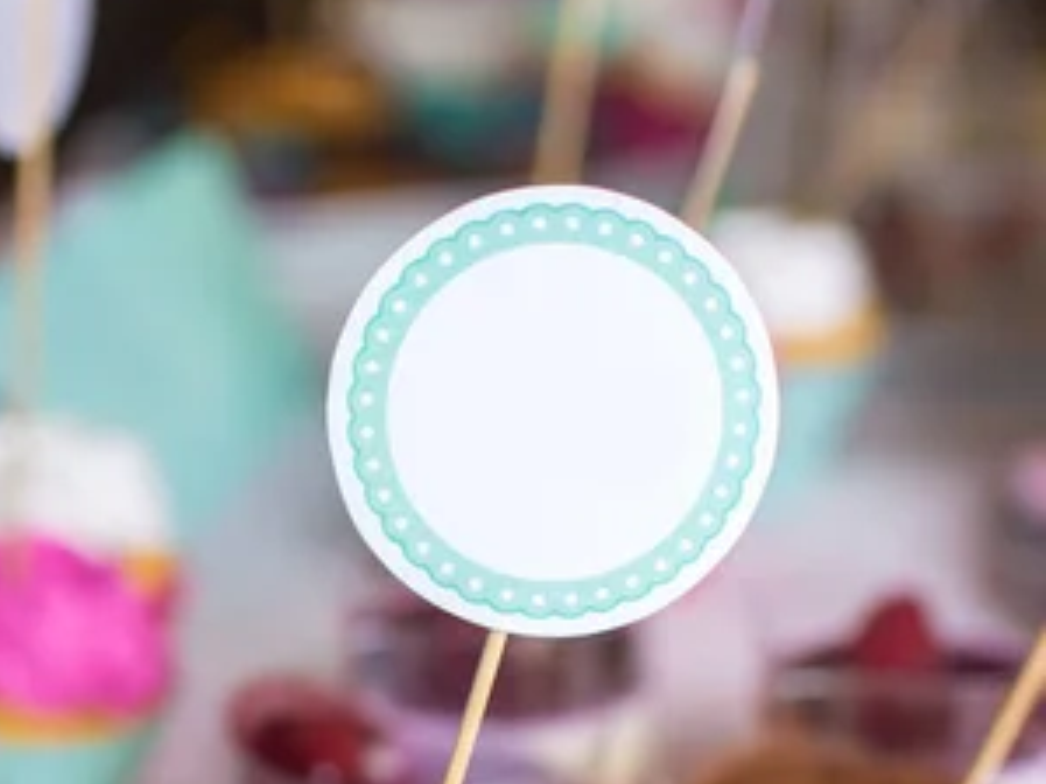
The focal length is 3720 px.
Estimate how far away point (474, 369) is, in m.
0.45
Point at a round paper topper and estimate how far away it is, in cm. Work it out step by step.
Pixel: (554, 411)
Opposite edges: (393, 572), (711, 250)
Size in the image = √((711 − 393)² + (572 − 250)²) = 453 px
Physical size ≈ 5.4 cm
Distance from the camera = focal length × physical size / size in the image = 3720 × 5.4 / 453 = 44.3 cm
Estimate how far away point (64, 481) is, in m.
0.67
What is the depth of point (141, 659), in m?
0.62
